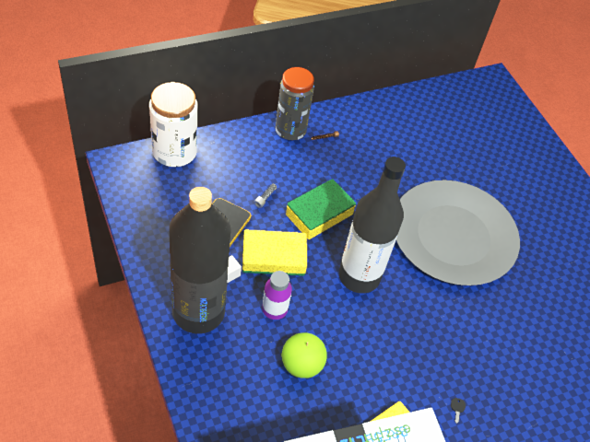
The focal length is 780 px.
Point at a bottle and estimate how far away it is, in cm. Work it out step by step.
Location: (373, 231)
Endpoints: (354, 217), (398, 232)
Span in the image = sqrt((398 - 354)^2 + (232 - 217)^2) = 46 px
Physical span ≈ 7.4 cm
Distance from the camera = focal length * physical span / span in the image = 780 * 7.4 / 46 = 125.5 cm
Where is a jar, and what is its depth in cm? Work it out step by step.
Location: (173, 124)
Endpoints: (173, 83), (173, 166)
Span in the image = 166 - 83 = 83 px
Physical span ≈ 15.8 cm
Distance from the camera = focal length * physical span / span in the image = 780 * 15.8 / 83 = 148.5 cm
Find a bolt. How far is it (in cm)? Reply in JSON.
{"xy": [265, 196], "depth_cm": 144.2}
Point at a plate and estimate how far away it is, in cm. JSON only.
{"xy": [457, 233], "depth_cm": 145.2}
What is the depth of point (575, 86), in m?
2.687
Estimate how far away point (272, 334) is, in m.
1.290
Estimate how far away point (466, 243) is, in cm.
144.0
